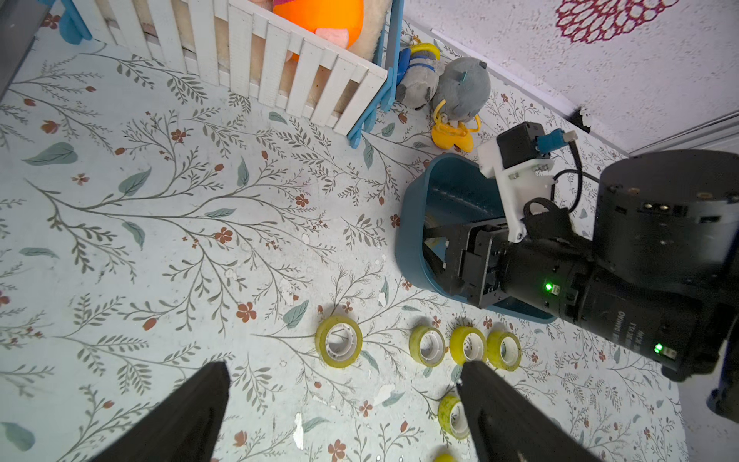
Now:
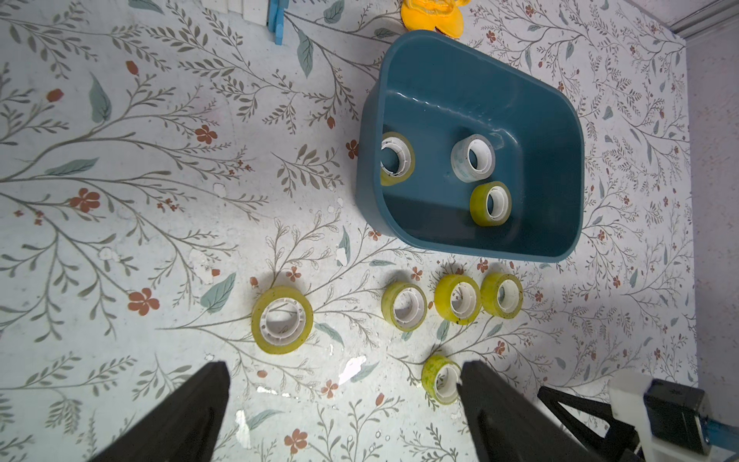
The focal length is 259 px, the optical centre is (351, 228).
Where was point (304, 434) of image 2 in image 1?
[343, 446]
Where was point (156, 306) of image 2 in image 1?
[254, 317]
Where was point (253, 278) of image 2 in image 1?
[320, 306]
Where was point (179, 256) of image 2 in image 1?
[274, 282]
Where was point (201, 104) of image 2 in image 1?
[301, 181]
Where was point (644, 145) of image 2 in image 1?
hidden
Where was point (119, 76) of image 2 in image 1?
[256, 159]
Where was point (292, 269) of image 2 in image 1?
[347, 303]
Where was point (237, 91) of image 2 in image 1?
[324, 174]
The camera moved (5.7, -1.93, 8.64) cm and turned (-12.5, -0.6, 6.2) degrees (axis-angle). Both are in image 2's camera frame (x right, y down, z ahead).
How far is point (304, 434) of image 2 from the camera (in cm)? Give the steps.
Same point in image 1: (343, 446)
Lens distortion: small, but non-square pixels can throw off triangulation
Estimated depth ~ 23.0 cm
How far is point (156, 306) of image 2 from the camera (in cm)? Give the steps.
Same point in image 1: (254, 317)
Lens distortion: small
Without the rotation = (254, 317) rotated by (12.5, 0.6, -6.2) degrees = (269, 266)
Parallax in x = 269 - 156 = 113 px
Pixels from centre = 269 - 351 = -82 px
Depth = (focal length * move right - pixels from centre * move ahead) / parallax = (259 * 5.7 - (-82) * 8.64) / 113 = (1476.3 - (-708.48)) / 113 = 2184.78 / 113 = 19.3 cm
